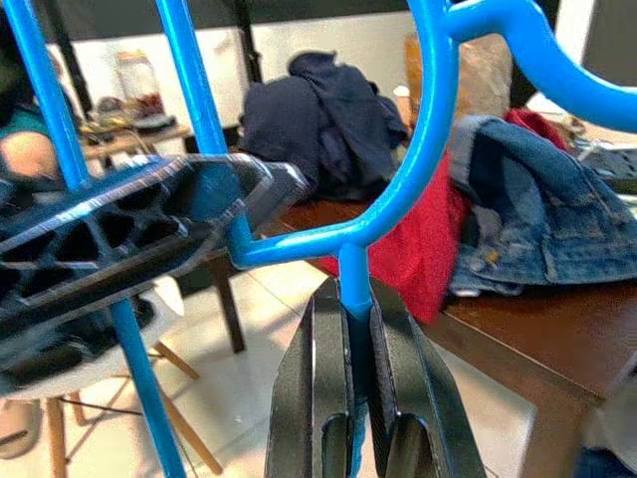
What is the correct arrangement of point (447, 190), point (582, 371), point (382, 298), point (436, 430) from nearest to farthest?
1. point (436, 430)
2. point (382, 298)
3. point (582, 371)
4. point (447, 190)

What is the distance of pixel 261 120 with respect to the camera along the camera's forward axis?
2.533ft

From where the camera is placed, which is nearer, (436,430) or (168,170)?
(436,430)

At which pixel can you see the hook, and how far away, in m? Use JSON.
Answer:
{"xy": [354, 299], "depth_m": 0.086}

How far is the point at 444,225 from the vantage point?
1.526 feet

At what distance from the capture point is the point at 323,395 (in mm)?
67

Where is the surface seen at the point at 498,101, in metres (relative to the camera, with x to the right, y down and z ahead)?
(0.371, -0.270, 0.823)

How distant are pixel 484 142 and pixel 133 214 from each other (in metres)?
0.480

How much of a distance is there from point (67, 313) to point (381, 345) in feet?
0.240

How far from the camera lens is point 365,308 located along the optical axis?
86 millimetres

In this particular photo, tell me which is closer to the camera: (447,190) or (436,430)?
(436,430)

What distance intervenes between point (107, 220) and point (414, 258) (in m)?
0.437

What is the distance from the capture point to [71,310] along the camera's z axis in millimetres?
93

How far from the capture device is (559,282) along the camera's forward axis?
1.434 feet

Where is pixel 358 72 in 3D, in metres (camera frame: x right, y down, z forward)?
(0.086, -0.334, 0.838)

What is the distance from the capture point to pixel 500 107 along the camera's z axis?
83.2cm

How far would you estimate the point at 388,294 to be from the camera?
0.088 metres

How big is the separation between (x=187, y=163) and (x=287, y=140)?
2.247 feet
